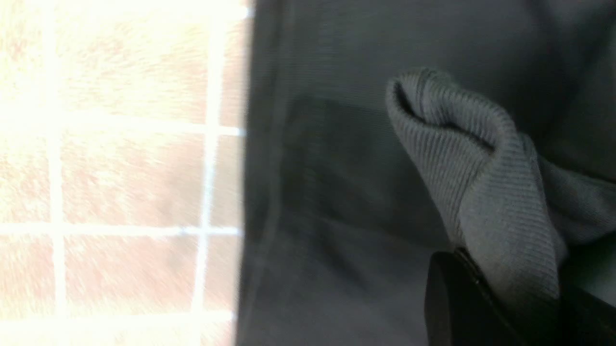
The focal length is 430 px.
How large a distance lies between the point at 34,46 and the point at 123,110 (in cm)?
3.1

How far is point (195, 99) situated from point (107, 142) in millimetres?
33

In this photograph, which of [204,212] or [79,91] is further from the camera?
[204,212]

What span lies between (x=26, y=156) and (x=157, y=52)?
0.178ft

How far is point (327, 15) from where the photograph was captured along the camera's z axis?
156 mm

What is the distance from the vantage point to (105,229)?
15.8cm

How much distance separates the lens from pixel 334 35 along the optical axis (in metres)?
0.161

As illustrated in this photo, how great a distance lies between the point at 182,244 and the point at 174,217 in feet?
0.040

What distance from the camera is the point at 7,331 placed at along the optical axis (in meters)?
0.161

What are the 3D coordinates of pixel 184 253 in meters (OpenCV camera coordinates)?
(-0.049, 0.030, 0.171)

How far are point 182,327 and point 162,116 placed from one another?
0.301 feet

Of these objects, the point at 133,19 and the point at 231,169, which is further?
the point at 231,169

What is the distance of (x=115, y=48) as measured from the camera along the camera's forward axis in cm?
13.9

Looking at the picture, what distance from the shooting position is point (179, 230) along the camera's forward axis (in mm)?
167

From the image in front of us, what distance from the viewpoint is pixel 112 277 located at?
16.6cm

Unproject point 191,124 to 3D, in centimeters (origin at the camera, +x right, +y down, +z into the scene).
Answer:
(-4.2, -1.9, 15.4)

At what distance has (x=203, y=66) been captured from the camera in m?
0.149

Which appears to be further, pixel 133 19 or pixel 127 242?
pixel 127 242

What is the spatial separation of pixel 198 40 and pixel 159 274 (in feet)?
0.296

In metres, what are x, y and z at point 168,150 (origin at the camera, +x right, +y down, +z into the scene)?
(-0.050, -0.010, 0.155)

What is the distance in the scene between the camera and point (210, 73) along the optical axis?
150mm
